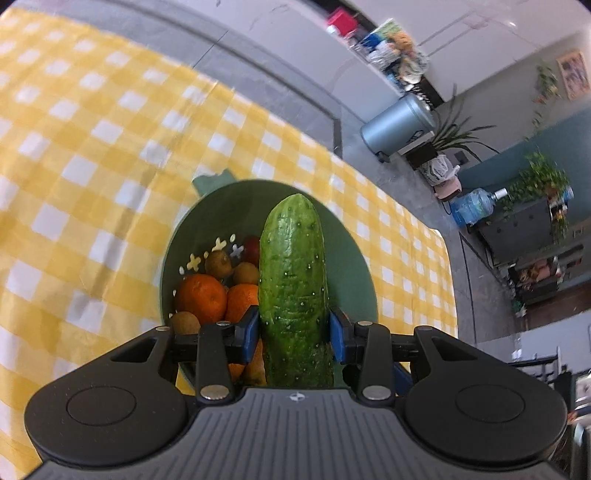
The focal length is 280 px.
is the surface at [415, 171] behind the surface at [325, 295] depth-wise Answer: Yes.
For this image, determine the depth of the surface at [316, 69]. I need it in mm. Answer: 1254 millimetres.
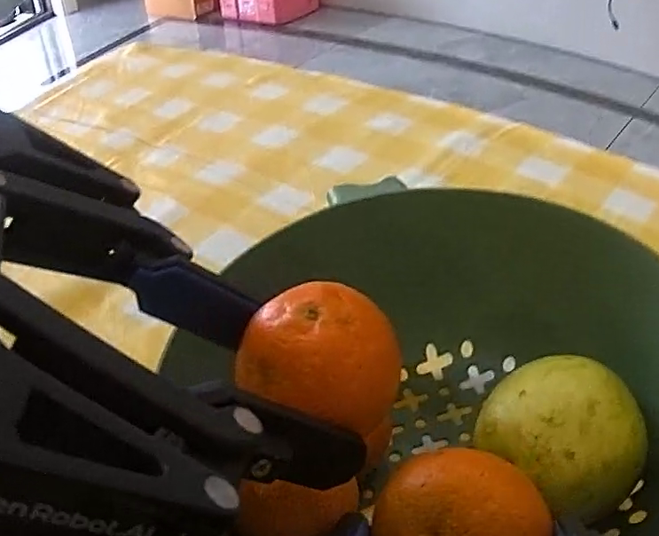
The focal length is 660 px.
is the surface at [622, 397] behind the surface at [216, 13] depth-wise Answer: No.
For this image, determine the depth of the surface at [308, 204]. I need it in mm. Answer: 408 millimetres.
